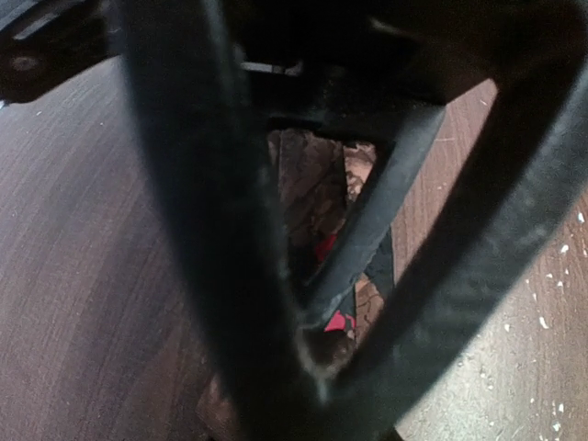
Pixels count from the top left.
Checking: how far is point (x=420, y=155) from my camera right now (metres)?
Approx. 0.082 m

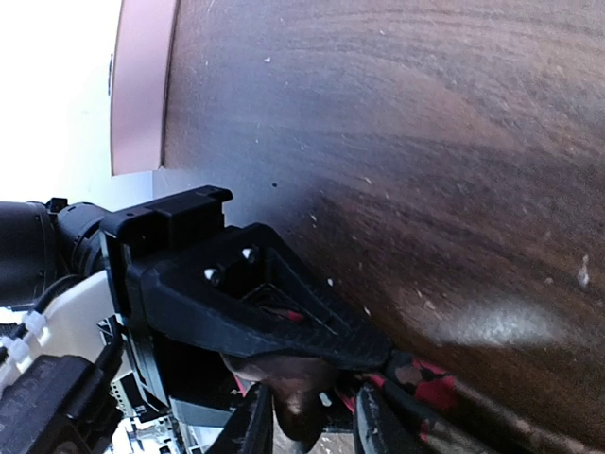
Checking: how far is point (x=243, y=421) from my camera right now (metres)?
Approx. 0.068 m

